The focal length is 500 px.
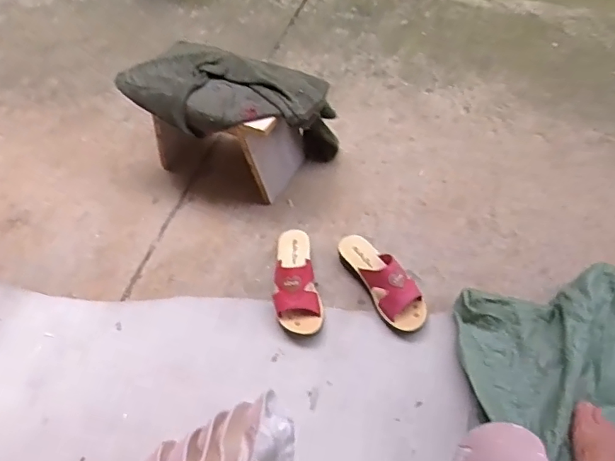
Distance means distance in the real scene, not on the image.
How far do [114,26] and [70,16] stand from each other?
19.5cm

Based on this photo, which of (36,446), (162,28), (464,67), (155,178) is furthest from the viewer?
(162,28)

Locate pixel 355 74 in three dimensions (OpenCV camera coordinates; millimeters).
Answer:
(132, -432, 1390)

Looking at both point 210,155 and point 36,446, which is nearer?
point 36,446

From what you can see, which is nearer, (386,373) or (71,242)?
(386,373)

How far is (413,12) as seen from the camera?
157.9 cm

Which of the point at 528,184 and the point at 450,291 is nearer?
the point at 450,291

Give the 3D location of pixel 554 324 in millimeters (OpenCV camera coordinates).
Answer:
(430, 163, 873)

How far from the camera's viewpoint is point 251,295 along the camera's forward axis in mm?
1001

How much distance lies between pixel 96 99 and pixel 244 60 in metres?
0.612

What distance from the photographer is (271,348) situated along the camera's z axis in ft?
2.961

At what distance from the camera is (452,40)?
1485 mm

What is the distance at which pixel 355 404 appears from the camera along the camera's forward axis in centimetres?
86.7

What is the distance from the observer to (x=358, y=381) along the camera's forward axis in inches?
34.73

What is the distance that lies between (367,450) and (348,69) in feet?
3.293

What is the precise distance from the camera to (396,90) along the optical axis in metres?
1.341

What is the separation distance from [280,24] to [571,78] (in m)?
0.862

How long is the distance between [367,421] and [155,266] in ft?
1.717

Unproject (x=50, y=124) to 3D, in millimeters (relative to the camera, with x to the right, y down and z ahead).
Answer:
(-689, -284, 1342)

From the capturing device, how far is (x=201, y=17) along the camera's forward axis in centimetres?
162.2

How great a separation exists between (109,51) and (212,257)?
2.891 feet

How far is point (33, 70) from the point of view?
59.33 inches

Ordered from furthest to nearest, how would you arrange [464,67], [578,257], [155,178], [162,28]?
[162,28] → [464,67] → [155,178] → [578,257]
